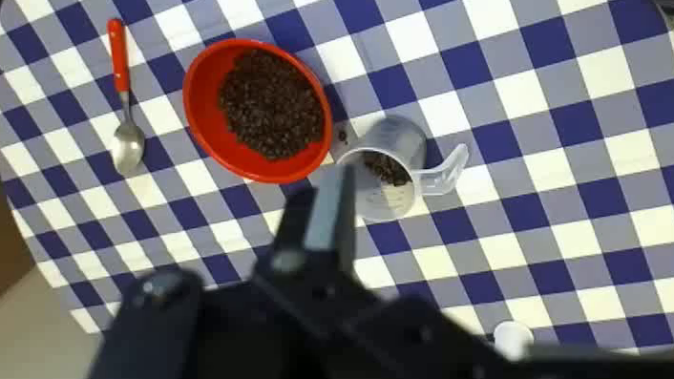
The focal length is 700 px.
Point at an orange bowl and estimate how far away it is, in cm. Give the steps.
Location: (209, 69)
Edge pixels: (186, 75), (329, 146)
Size in pixels = √((329 − 186)² + (146 − 75)²) = 160 px
Actual size ≈ 15.9 cm
Distance = focal length × actual size ÷ size in pixels = 700 × 15.9 ÷ 160 = 69.6 cm
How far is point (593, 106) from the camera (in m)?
0.658
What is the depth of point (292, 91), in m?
0.719
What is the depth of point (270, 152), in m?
0.747
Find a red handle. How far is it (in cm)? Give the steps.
Location: (116, 31)
Edge pixels: (115, 18), (124, 91)
Size in pixels = √((124 − 115)² + (91 − 18)²) = 74 px
Actual size ≈ 8.4 cm
Distance = focal length × actual size ÷ size in pixels = 700 × 8.4 ÷ 74 = 79.5 cm
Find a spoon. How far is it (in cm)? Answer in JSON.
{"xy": [129, 137], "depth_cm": 81.8}
